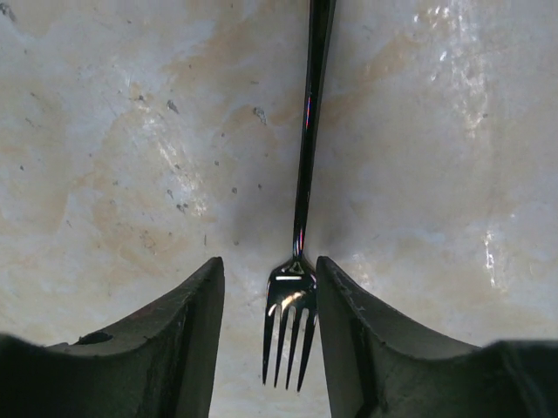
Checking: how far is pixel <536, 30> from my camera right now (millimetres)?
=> About 101mm.
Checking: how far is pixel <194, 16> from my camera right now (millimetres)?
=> About 111mm.
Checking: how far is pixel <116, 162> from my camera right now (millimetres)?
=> About 144mm.
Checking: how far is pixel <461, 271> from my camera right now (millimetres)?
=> About 150mm.
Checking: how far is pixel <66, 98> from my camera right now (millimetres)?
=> About 131mm.
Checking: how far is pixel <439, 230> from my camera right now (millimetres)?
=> About 141mm.
